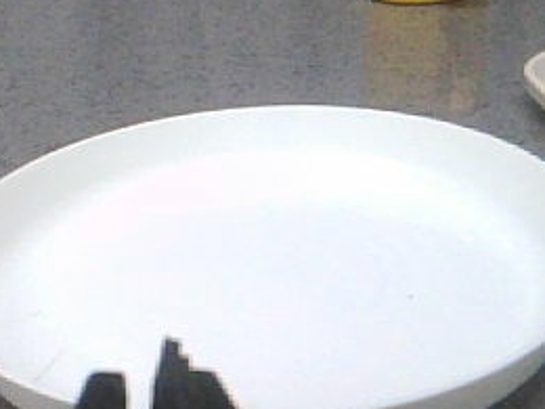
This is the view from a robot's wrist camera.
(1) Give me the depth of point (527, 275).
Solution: Close to 0.294 m.
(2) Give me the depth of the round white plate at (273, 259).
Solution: Close to 0.316 m.
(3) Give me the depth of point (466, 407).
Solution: Close to 0.229 m.
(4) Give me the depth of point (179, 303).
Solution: Close to 0.293 m.
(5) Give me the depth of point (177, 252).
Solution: Close to 0.321 m.
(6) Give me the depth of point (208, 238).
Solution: Close to 0.329 m.
